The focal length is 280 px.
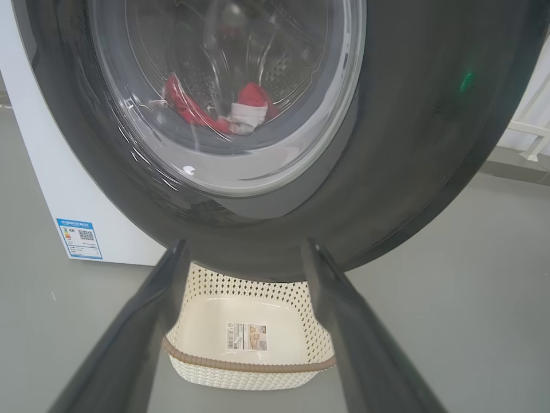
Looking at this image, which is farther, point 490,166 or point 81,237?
point 490,166

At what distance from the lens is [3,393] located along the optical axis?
0.383 metres

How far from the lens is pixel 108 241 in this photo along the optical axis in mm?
540

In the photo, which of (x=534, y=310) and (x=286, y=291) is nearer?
(x=286, y=291)

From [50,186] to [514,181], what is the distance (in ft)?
5.488

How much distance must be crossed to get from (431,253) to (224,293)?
24.29 inches

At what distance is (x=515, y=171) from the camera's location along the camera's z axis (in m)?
1.284

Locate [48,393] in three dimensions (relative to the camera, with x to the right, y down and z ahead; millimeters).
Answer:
(-357, 298, 398)

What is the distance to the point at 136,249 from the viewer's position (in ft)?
1.835

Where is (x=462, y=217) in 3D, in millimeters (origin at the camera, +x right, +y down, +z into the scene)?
(647, 37, 1032)

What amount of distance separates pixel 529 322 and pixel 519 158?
0.924 meters

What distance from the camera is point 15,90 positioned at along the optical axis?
337 mm

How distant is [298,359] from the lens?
0.521 metres

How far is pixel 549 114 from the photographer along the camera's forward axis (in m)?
1.265

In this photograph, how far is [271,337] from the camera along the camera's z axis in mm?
547

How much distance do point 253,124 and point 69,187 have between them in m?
0.337

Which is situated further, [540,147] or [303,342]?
[540,147]
